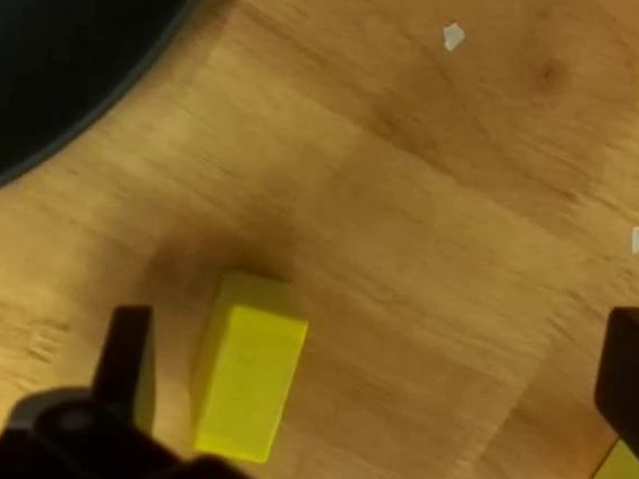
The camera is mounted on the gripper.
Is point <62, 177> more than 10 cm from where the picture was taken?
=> yes
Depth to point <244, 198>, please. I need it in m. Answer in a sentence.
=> The camera sees point <244, 198> at a depth of 0.21 m.
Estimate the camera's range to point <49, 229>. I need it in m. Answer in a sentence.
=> From where the picture was taken, point <49, 229> is about 0.20 m away.
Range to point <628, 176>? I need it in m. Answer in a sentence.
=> The depth of point <628, 176> is 0.22 m.
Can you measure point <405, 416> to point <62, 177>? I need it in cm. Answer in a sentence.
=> In the real scene, point <405, 416> and point <62, 177> are separated by 11 cm, point to point.
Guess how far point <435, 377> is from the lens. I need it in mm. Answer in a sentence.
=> In this image, the depth of point <435, 377> is roughly 224 mm.
